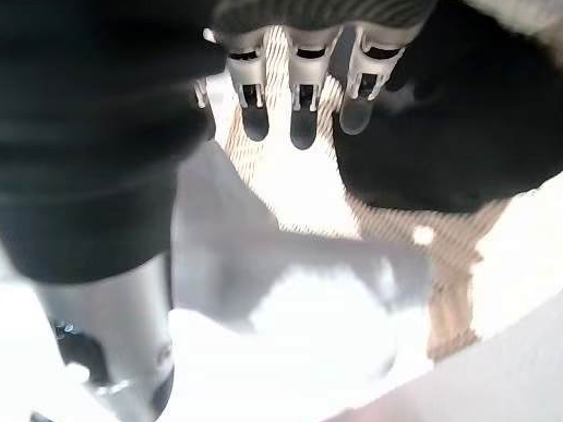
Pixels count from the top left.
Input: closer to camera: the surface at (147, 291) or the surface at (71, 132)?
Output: the surface at (71, 132)
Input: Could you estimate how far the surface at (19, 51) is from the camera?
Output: Looks like 6.5 centimetres.
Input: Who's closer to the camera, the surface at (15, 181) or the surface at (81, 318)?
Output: The surface at (15, 181) is closer.
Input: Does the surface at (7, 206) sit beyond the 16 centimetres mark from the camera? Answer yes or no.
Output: No.
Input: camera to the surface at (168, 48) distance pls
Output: I'd estimate 7.9 centimetres.
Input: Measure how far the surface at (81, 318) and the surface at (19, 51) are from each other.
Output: About 8.6 centimetres apart.
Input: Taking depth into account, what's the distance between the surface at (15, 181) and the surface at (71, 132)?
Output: I'd say 1.9 centimetres.
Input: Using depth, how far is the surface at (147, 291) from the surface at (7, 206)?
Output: About 5.1 centimetres, straight-line.
